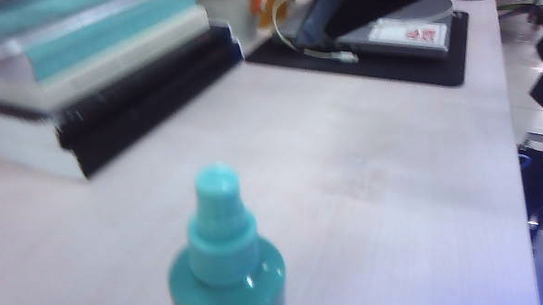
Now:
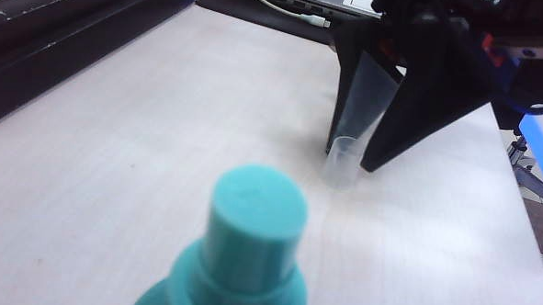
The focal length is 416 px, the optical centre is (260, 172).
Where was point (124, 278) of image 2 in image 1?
hidden
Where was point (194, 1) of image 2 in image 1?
[243, 59]
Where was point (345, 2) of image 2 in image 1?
[371, 36]
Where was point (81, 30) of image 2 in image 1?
[155, 98]
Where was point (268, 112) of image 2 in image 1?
[298, 138]
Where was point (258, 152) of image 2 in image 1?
[286, 170]
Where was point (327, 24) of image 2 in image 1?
[355, 60]
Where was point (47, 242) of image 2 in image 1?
[135, 240]
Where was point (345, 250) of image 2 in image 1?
[348, 234]
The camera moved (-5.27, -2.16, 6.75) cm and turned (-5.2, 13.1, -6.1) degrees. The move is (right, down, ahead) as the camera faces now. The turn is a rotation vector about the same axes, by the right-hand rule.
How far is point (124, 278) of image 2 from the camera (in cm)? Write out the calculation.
Same point in image 1: hidden, so can't triangulate
Estimated depth ≈ 17.6 cm
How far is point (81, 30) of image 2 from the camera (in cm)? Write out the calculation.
Same point in image 1: (155, 98)
Lens distortion: small
Without the rotation = (155, 98) rotated by (5.2, -13.1, 6.1) degrees = (54, 32)
Shift in x = 54 - 81 = -27 px
Pixels from centre = 54 - 260 = -206 px
Depth = (focal length × move right - pixels from centre × move ahead) / shift = (416 × (-5.27) - (-206) × 6.75) / (-27) = (-2192.32 - (-1390.5)) / (-27) = -801.82 / (-27) = 29.7 cm
